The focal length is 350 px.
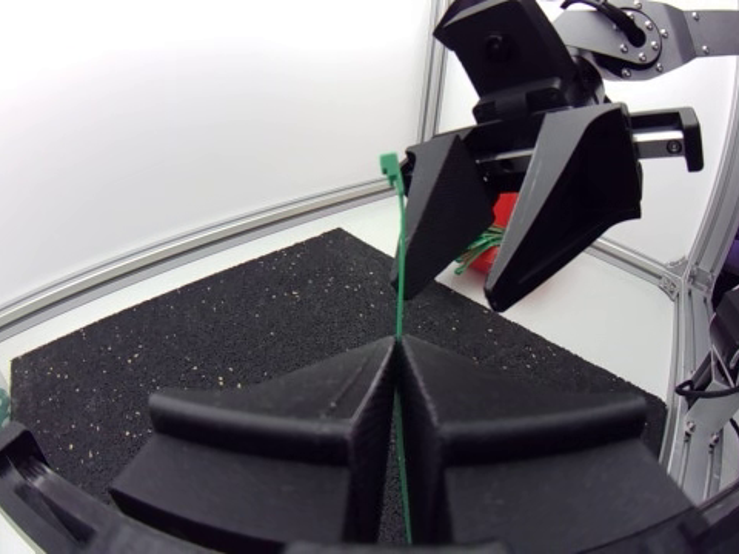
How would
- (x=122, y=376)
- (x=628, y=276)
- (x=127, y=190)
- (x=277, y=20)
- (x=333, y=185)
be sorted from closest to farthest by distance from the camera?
1. (x=122, y=376)
2. (x=127, y=190)
3. (x=277, y=20)
4. (x=628, y=276)
5. (x=333, y=185)

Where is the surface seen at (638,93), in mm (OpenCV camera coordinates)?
(512, -347, 452)

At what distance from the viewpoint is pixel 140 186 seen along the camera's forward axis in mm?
455

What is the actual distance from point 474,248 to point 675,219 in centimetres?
46.7

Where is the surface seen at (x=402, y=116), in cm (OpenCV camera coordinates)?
(7.7, -39.3, 78.8)

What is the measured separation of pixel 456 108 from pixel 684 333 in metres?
0.705

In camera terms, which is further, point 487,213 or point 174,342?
point 174,342

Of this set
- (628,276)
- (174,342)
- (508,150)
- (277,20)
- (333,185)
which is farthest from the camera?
(333,185)

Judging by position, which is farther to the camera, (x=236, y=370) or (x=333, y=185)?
(x=333, y=185)

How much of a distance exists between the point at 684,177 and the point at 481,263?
18.39 inches

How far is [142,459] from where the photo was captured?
3.5 centimetres

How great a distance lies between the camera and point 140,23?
0.322 metres

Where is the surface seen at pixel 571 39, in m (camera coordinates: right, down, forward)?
(0.124, -0.146, 0.152)

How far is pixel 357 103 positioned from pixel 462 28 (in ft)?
2.026

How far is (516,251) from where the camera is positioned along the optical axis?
0.312 ft

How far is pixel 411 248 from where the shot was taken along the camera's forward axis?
0.122m

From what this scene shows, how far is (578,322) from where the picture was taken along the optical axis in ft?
1.452

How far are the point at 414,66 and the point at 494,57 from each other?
73.2 centimetres

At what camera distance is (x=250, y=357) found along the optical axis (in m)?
0.355

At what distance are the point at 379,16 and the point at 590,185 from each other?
28.13 inches

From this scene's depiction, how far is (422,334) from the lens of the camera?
1.326 ft

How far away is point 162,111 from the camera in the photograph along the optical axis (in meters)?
0.424
